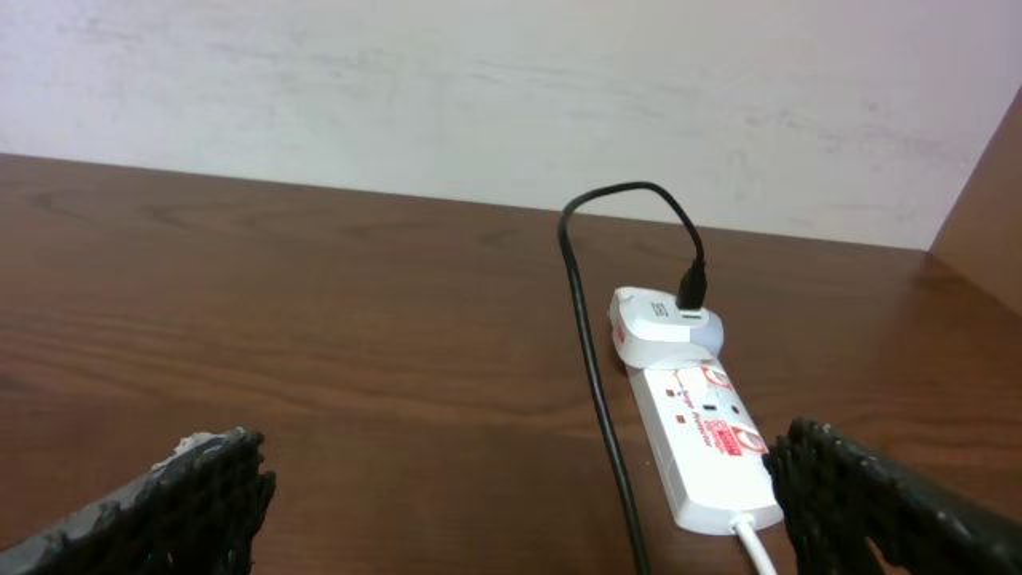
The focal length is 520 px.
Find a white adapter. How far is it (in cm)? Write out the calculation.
Location: (668, 337)
Edges: (654, 290), (736, 530)
Size in pixels = sqrt((736 - 654)^2 + (530 - 290)^2) = 254 px
Real size ≈ 15.8 cm
Distance from the camera = focal length * real size / size in pixels = 520 * 15.8 / 254 = 32.3 cm
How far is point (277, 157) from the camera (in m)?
0.60
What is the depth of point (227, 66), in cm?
55.0
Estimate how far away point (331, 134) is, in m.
0.58
